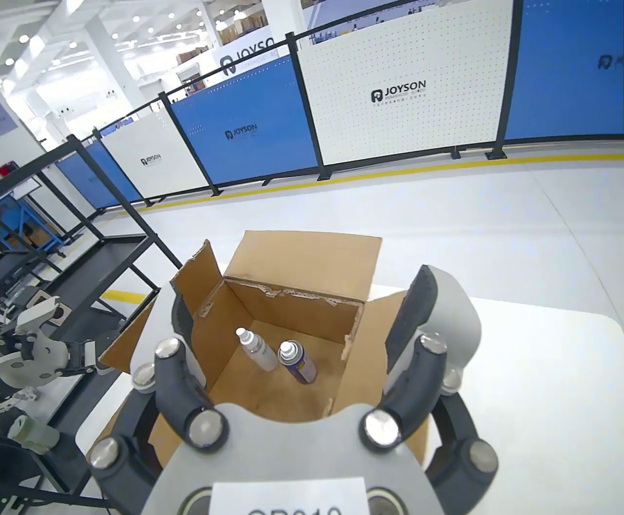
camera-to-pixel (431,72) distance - 1.61 meters
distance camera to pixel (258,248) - 0.50 meters
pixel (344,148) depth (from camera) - 2.21 meters
